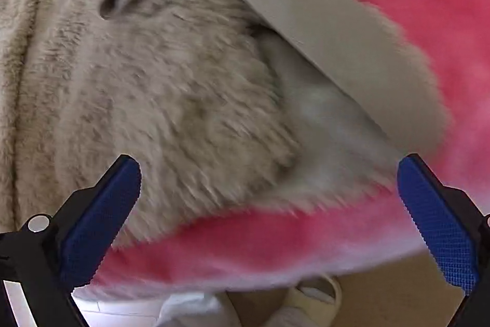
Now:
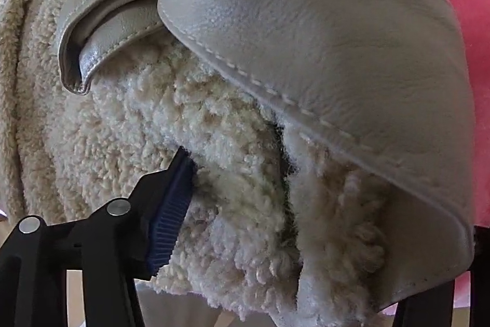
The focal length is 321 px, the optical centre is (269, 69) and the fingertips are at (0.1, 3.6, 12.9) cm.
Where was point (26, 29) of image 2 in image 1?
[30, 53]
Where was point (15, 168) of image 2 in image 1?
[10, 177]
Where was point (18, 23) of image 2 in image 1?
[22, 50]
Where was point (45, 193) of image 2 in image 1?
[43, 188]
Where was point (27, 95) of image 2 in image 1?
[28, 107]
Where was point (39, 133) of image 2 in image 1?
[39, 138]
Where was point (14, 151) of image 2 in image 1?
[12, 159]
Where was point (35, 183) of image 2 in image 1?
[32, 182]
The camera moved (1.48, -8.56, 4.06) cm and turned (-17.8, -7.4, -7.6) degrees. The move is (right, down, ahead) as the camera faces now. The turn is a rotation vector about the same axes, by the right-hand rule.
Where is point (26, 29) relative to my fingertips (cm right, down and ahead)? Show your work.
In image 1: (30, 53)
Lens distortion: large, but it mostly cancels out here
Without the rotation = (30, 53) rotated by (17.8, 7.4, 7.6) degrees = (84, -76)
Shift in y = -76 − 29 = -105 px
Pixels from centre = -76 − 69 = -145 px
Depth = (focal length × move down − pixels from centre × move ahead) ÷ shift = (321 × (-8.56) − (-145) × 4.06) ÷ (-105) = (-2747.76 − (-588.7)) ÷ (-105) = -2159.06 ÷ (-105) = 20.6 cm
Right of the camera ≈ -19.9 cm
Down from the camera ≈ -3.2 cm
Offset = (right, down, depth) − fingertips = (-19.9, -3.2, 20.6) − (0.1, 3.6, 12.9) = (-20.0, -6.8, 7.7) cm
Between the fingers? no
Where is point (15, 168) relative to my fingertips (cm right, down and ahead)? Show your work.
In image 1: (10, 177)
Lens distortion: too large to triangulate
Depth ≈ 19.2 cm
Right of the camera ≈ -20.8 cm
Down from the camera ≈ 8.2 cm
Offset = (right, down, depth) − fingertips = (-20.8, 8.2, 19.2) − (0.1, 3.6, 12.9) = (-20.9, 4.6, 6.3) cm
Between the fingers? no
